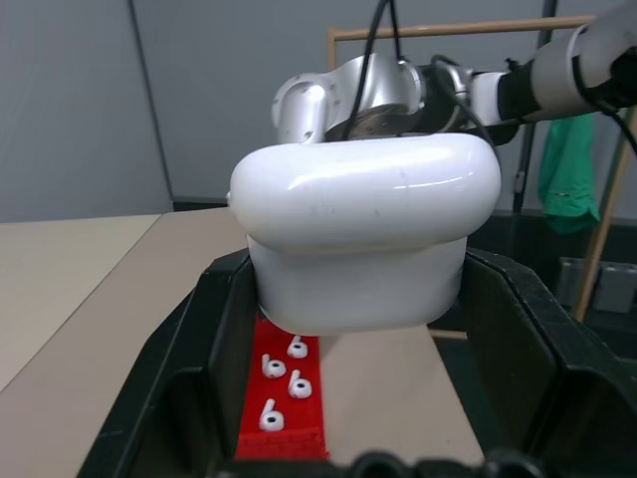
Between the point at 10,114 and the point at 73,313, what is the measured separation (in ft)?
2.200

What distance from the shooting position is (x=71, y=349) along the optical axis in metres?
0.348

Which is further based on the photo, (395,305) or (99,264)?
(99,264)

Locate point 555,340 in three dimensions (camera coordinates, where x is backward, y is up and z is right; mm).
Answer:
(-60, -16, 37)

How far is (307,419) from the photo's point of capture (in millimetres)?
262

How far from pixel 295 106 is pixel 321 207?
9.89 inches

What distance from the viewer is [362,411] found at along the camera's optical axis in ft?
0.875

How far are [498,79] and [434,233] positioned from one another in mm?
333

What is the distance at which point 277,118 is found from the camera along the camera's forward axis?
319 millimetres

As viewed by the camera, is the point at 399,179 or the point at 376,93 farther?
the point at 376,93

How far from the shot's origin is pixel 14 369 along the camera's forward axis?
0.325m

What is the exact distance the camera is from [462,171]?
2.82 inches

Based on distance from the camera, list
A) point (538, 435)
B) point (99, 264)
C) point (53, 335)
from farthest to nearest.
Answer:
1. point (99, 264)
2. point (53, 335)
3. point (538, 435)

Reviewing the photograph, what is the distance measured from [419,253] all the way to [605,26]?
295mm

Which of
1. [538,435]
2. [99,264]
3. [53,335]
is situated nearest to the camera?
[538,435]

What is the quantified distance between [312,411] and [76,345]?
0.768 feet

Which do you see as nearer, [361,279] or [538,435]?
[538,435]

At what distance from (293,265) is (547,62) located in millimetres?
318

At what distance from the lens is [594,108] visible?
0.939 feet

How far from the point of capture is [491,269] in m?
0.081

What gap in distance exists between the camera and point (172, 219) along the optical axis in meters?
0.631

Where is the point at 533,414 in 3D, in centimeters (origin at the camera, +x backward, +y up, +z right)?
(-6.2, -2.8, 3.5)

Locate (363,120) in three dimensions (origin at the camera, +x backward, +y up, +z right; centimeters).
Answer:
(-30.1, 9.2, 3.5)
